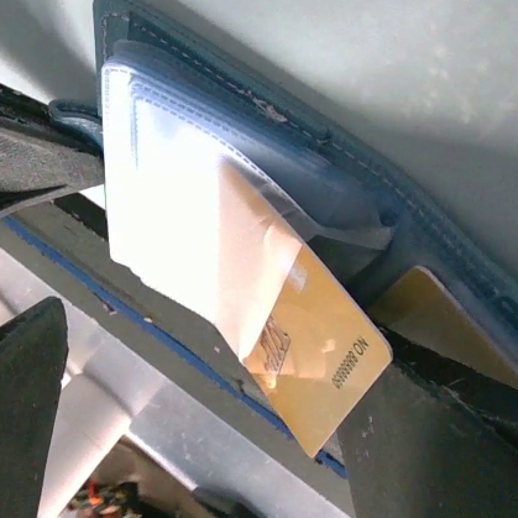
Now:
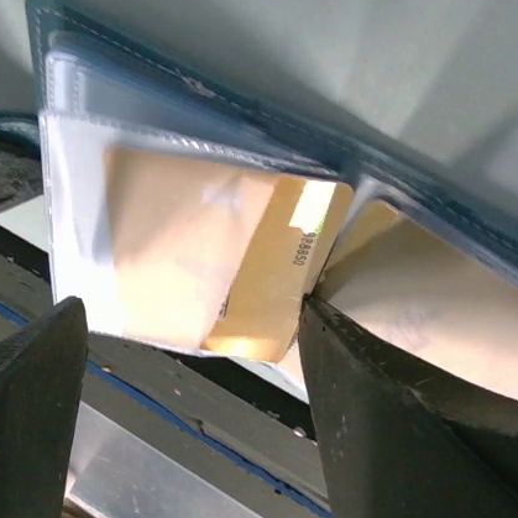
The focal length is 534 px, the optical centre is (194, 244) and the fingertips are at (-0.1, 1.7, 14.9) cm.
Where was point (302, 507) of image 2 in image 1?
[342, 479]
